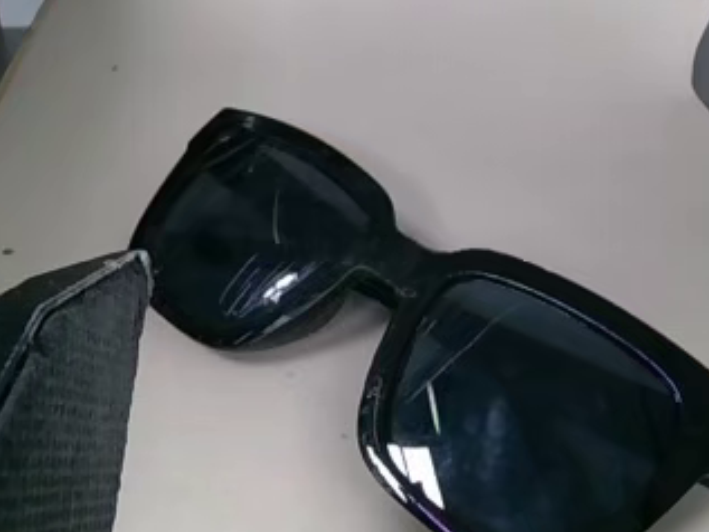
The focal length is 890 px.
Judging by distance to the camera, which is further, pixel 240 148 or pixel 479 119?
pixel 479 119

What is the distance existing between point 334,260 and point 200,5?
0.578ft

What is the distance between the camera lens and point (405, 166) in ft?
0.790

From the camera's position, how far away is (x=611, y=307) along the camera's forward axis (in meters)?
0.164

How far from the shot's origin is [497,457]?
5.97 inches

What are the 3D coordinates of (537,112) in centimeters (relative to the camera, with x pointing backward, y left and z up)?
(-26.5, -5.6, 4.7)

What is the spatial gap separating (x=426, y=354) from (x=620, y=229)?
0.083 metres

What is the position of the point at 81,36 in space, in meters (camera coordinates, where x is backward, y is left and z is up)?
(-0.301, 0.093, 0.079)

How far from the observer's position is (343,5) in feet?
1.059

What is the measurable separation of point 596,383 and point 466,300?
2.9 centimetres

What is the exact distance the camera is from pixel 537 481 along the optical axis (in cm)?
14.9

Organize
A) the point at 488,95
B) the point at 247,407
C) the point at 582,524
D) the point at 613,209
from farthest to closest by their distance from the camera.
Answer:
the point at 488,95, the point at 613,209, the point at 247,407, the point at 582,524

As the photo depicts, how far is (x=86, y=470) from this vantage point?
3.17 inches

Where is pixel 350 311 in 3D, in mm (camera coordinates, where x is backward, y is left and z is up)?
(-197, 1, -10)

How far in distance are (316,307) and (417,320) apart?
2.3 cm

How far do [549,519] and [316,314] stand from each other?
62 millimetres

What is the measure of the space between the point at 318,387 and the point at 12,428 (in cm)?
11.6

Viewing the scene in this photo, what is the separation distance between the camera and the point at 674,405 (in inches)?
5.99

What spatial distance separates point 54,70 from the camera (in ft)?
0.924

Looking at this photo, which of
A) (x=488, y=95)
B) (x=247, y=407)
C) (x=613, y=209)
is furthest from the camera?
(x=488, y=95)

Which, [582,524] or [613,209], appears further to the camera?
[613,209]

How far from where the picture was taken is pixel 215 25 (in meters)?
0.308
